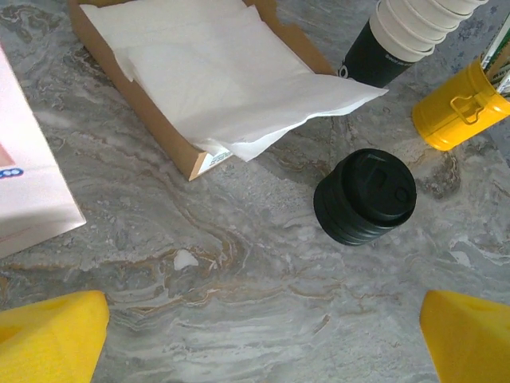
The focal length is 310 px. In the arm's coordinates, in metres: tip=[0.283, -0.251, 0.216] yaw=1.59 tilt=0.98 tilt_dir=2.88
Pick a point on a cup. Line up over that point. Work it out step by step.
Cup: at (415, 21)
Spot straight below the gripper: (172, 335)
Offset right in the picture ~ 0.195 m
Offset up in the picture ~ 0.301 m
Picture right, in the arm's axes = (cos(yaw), sin(yaw)) = (cos(1.59), sin(1.59)) = (-0.019, 1.000)
Picture up, in the arm's axes = (-sin(yaw), cos(yaw)) = (-1.000, -0.019)
Move = offset right * picture right + offset up * picture up = 0.195 * (-0.019, 1.000) + 0.301 * (-1.000, -0.019) = (-0.305, 0.189) m
New position = tip + move = (0.283, -0.251) + (-0.305, 0.189) = (-0.022, -0.062) m
Length of the move = sqrt((-0.305)**2 + 0.189**2) = 0.359 m
Lined up to begin with (within 0.02 m)? 0.359 >= 0.02, so no
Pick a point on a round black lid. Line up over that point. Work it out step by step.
Round black lid: at (378, 181)
Spot straight below the gripper: (172, 335)
Offset right in the picture ~ 0.178 m
Offset up in the picture ~ 0.144 m
Picture right, in the arm's axes = (cos(yaw), sin(yaw)) = (cos(1.59), sin(1.59)) = (-0.019, 1.000)
Picture up, in the arm's axes = (-sin(yaw), cos(yaw)) = (-1.000, -0.019)
Move = offset right * picture right + offset up * picture up = 0.178 * (-0.019, 1.000) + 0.144 * (-1.000, -0.019) = (-0.147, 0.175) m
New position = tip + move = (0.283, -0.251) + (-0.147, 0.175) = (0.136, -0.076) m
Length of the move = sqrt((-0.147)**2 + 0.175**2) = 0.229 m
Lined up to begin with (within 0.02 m)? 0.229 >= 0.02, so no
